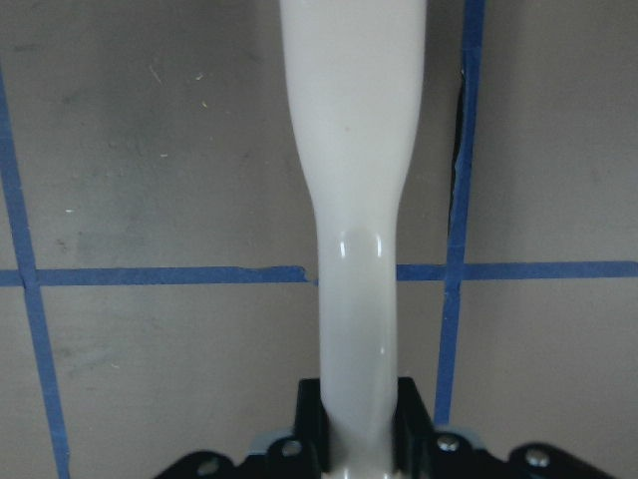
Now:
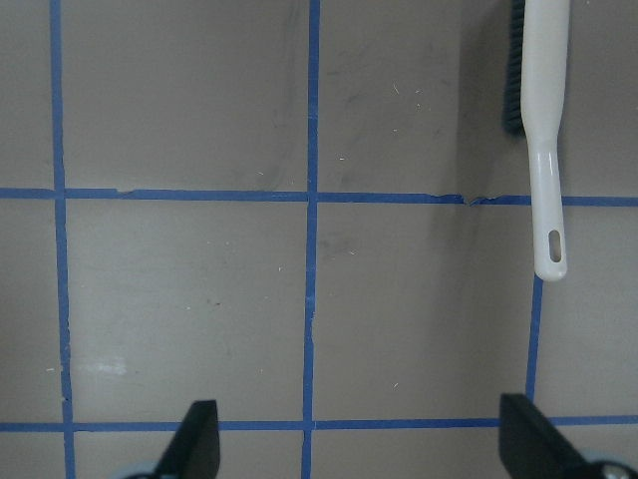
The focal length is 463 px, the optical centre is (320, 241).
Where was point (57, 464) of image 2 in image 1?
out of view
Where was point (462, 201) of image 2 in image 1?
[302, 277]
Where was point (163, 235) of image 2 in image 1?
out of view
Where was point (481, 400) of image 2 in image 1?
out of view
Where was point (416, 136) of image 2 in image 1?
[205, 165]
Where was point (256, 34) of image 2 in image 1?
out of view
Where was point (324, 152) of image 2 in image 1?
[36, 199]
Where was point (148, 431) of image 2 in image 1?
out of view
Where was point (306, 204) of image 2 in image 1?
[21, 290]
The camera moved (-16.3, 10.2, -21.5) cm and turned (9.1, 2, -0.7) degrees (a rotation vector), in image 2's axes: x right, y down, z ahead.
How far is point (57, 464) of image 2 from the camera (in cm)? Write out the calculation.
Match in image 1: out of view, so can't triangulate
Depth ≈ 47.8 cm
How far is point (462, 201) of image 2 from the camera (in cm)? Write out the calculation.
Match in image 1: (302, 277)
Lens distortion: small
Corrected for the turn = (302, 277) rotated by (-9.1, -2, 0.7) degrees = (284, 352)
Parallax in x = 284 − 462 = -178 px
Pixels from centre = 284 − 320 = -36 px
Depth = (focal length × move right − pixels from centre × move ahead) ÷ parallax = (463 × (-16.3) − (-36) × (-21.5)) ÷ (-178) = (-7546.9 − 774) ÷ (-178) = -8320.9 ÷ (-178) = 46.7 cm
